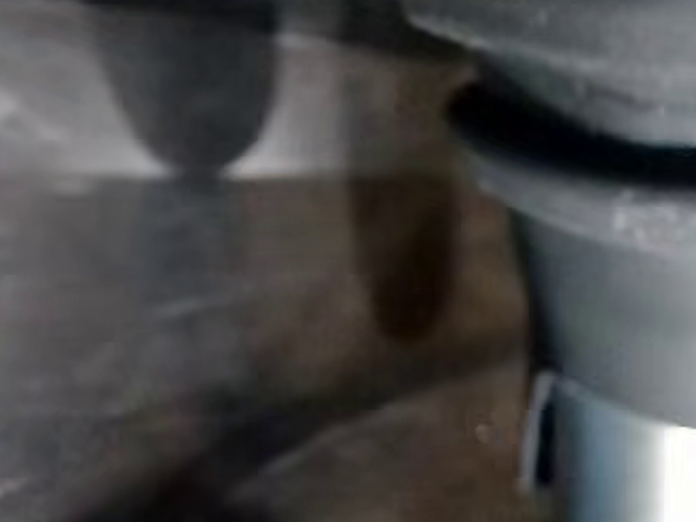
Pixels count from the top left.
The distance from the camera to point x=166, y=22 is 11 cm.
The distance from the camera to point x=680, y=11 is 6 cm.
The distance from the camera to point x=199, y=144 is 13 cm.
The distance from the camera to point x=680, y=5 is 6 cm.
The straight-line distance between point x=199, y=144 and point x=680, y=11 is 9 cm.
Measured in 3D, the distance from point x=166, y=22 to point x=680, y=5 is 8 cm.
